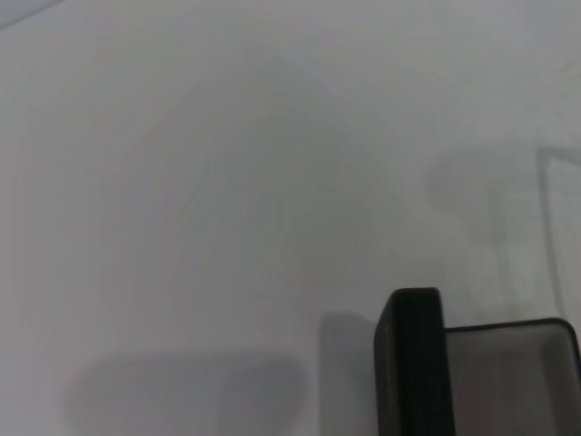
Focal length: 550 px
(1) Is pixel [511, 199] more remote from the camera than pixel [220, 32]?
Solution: no
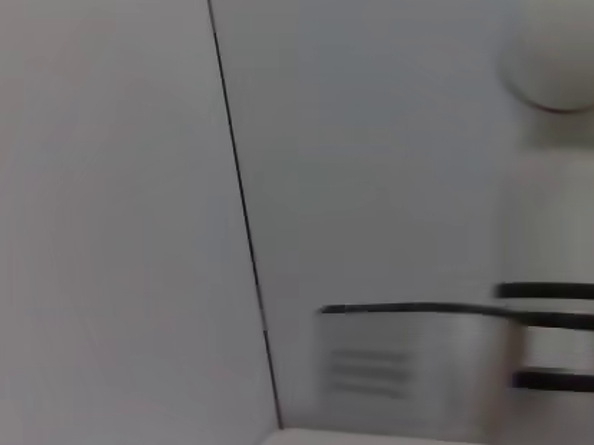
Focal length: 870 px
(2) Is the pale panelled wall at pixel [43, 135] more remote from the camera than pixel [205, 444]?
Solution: no
